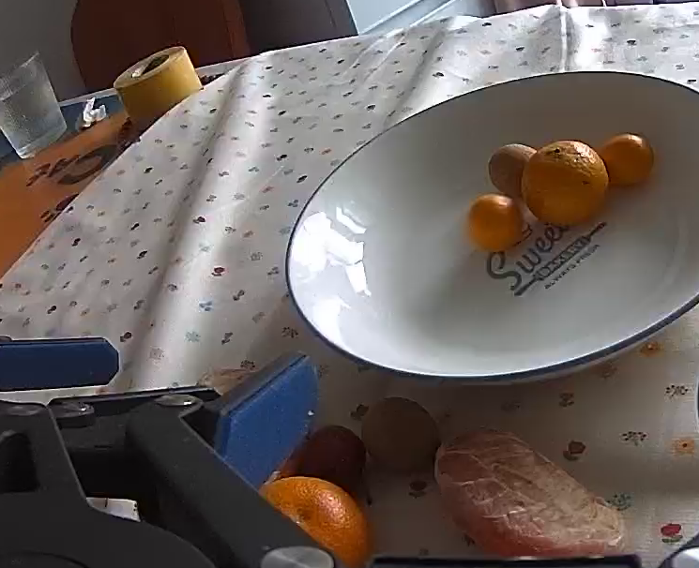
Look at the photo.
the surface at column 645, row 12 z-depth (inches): 18
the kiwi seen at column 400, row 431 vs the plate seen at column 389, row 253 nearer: kiwi
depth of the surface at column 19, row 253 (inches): 21
